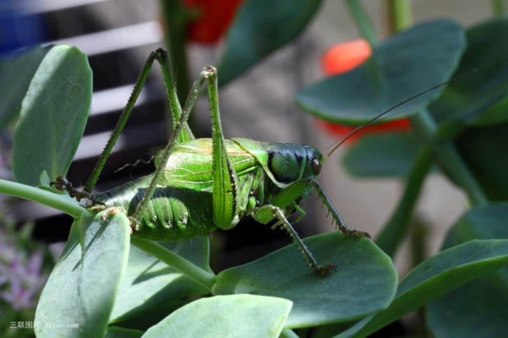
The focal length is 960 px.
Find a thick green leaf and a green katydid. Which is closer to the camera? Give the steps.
Thick green leaf: at (314, 290), depth ≈ 12.4 cm
Green katydid: at (216, 175), depth ≈ 16.0 cm
Depths: 12.4 < 16.0
Closer: thick green leaf
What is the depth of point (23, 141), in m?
0.140
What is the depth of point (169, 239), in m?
0.150
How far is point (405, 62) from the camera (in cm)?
17.5
